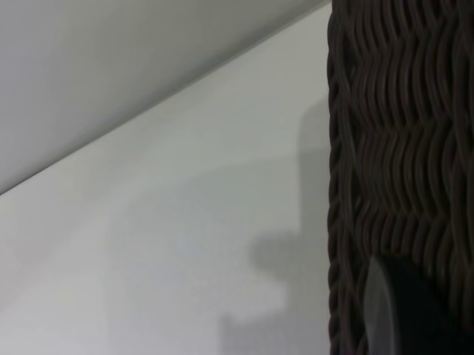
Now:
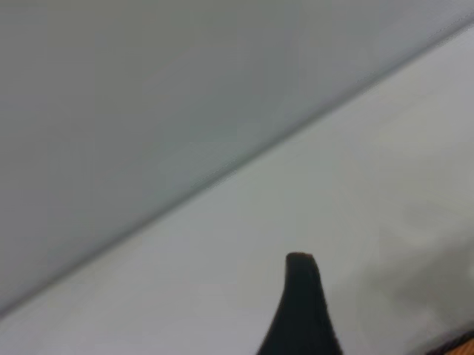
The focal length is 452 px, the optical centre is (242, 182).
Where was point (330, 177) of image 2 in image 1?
out of view
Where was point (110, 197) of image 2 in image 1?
[164, 45]
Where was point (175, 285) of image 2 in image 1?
[246, 171]
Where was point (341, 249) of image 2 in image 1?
out of view
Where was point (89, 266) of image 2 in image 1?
[143, 137]
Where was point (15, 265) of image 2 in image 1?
[57, 130]
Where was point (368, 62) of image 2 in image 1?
out of view
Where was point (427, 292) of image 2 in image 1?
out of view
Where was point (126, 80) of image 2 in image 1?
out of view
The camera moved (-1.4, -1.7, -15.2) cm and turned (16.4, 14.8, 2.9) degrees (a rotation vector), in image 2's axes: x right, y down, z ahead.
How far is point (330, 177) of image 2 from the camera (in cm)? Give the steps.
Same point in image 1: out of view, so can't triangulate
Depth by eye: about 56.2 cm
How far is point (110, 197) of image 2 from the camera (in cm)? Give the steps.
Same point in image 1: (164, 45)
Lens distortion: small
With the camera's turn undone = (164, 45) rotated by (-16.4, -14.8, -2.9) degrees = (37, 181)
Disparity in x = 37 - 110 = -73 px
Pixels from centre = 37 - 242 = -205 px
Depth = (focal length * move right - pixels from centre * move ahead) / disparity = (452 * (-1.4) - (-205) * (-15.2)) / (-73) = (-632.8 - 3116) / (-73) = -3748.8 / (-73) = 51.4 cm
